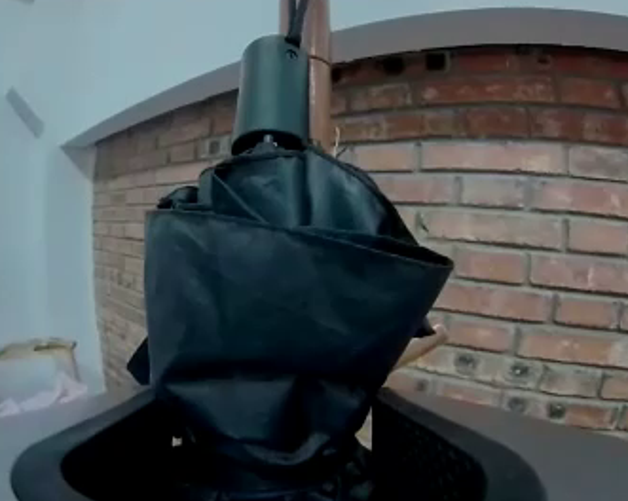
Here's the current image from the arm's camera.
<question>From where the camera stands, is the spot at <154, 8> or the spot at <317, 399> closer?
a. the spot at <154, 8> b. the spot at <317, 399></question>
<answer>b. the spot at <317, 399></answer>
<question>Depth check: is the spot at <382, 42> in front of the spot at <281, 247> from the camera's point of view?
a. Yes b. No</question>
<answer>b. No</answer>
<question>Work out how far the spot at <420, 181> is from the camera's viewpoint.
a. 86 cm b. 282 cm c. 155 cm d. 47 cm</question>
<answer>d. 47 cm</answer>
<question>camera to the spot at <97, 112> distance pls
a. 104 cm b. 247 cm c. 67 cm d. 160 cm</question>
<answer>c. 67 cm</answer>
<question>How far does the spot at <281, 247> sit from the spot at <367, 329>?
a. 3 cm b. 6 cm</question>
<answer>a. 3 cm</answer>
<question>Less than 4 cm from the camera: is that where the spot at <367, 329> is?
a. No b. Yes</question>
<answer>a. No</answer>
<question>I'd like to know the distance between the spot at <154, 8> and the spot at <420, 181>.
a. 79 cm b. 39 cm c. 324 cm d. 160 cm</question>
<answer>a. 79 cm</answer>
